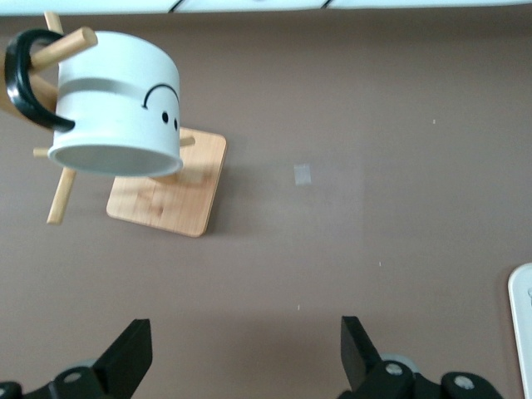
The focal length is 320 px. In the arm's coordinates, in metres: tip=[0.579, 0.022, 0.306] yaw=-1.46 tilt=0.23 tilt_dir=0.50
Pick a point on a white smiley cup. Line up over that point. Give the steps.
White smiley cup: at (115, 124)
Spot straight below the gripper: (281, 270)
Offset right in the picture ≈ -0.092 m
Offset up in the picture ≈ 0.121 m
Picture right, in the arm's axes = (cos(yaw), sin(yaw)) = (cos(-1.46), sin(-1.46)) = (0.111, -0.994)
Picture up, in the arm's axes = (-sin(yaw), cos(yaw)) = (0.994, 0.111)
Move = offset right × picture right + offset up × picture up = -0.092 × (0.111, -0.994) + 0.121 × (0.994, 0.111) = (0.110, 0.105) m
New position = tip + move = (0.579, 0.022) + (0.110, 0.105) = (0.689, 0.127) m
Length of the move = √(0.110² + 0.105²) = 0.152 m
Already lined up (within 0.02 m)? 0.152 ≥ 0.02, so no
